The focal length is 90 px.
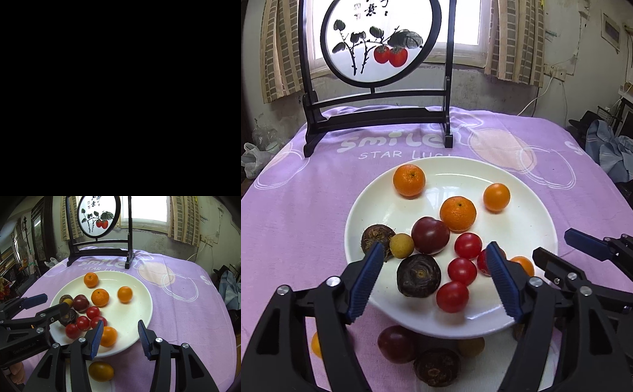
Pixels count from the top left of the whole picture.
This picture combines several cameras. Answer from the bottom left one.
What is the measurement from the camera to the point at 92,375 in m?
0.101

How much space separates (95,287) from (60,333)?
16.9 cm

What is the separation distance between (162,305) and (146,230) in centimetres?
90.7

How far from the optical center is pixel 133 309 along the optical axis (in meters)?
0.214

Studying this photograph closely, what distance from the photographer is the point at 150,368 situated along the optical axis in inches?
4.99

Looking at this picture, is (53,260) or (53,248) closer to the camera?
(53,260)

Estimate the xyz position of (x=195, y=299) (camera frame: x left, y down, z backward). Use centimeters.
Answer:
(-23.8, 0.2, -22.4)

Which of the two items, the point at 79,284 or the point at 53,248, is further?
the point at 53,248

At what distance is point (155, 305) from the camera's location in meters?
0.230

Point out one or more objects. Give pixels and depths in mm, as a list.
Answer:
- small orange (125, 294): 209 mm

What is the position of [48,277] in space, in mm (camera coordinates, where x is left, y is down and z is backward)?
(365, -108, -355)

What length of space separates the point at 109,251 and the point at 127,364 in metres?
0.451

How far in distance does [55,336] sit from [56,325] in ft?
0.131

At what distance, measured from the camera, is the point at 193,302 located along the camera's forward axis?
21.7 centimetres

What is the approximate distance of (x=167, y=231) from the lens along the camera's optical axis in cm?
66.9

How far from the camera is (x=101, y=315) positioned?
0.207m

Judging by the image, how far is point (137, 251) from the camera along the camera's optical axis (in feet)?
1.607

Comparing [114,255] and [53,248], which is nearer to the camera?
[114,255]
